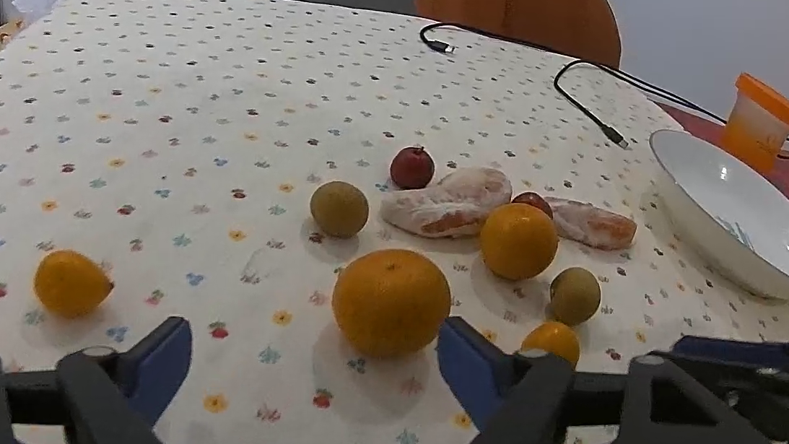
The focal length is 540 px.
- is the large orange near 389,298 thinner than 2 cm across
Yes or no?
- No
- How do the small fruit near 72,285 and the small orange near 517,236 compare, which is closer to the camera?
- The small fruit
